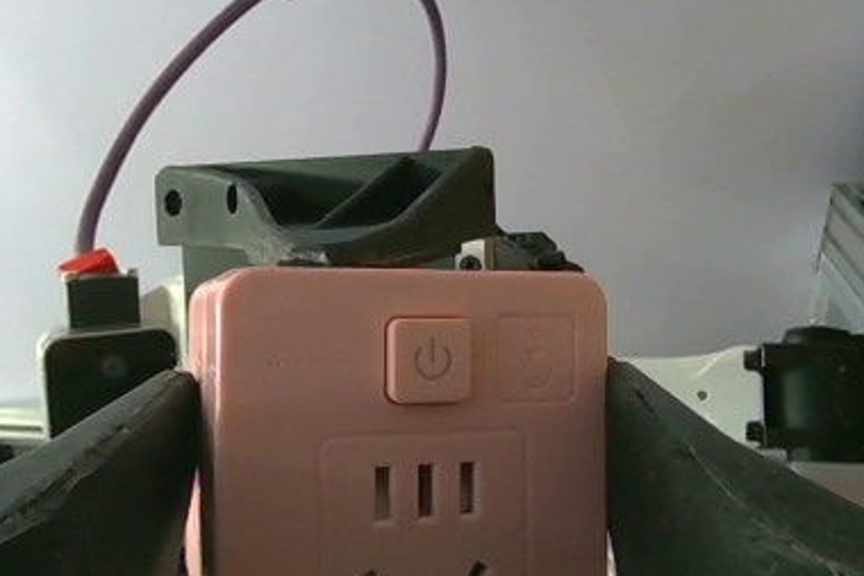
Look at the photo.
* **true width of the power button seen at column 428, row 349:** 12 mm.
